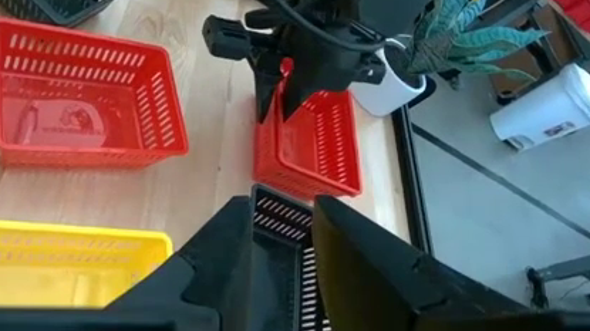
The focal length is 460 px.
the depth at point <582, 171> (centimetres)? Reply in plain English. I'd say 394.2 cm.
How far back from the lens is point <266, 237> (centimetres)? Reply in plain English. 46.8 cm from the camera.
Which one is closer up, point <287, 122> or point <526, 277>? Reply in plain English. Point <287, 122> sits closer.
How far is point <344, 181> from me, looking through this camera (centimetres)? Reply in plain English. Estimated at 51.2 cm.
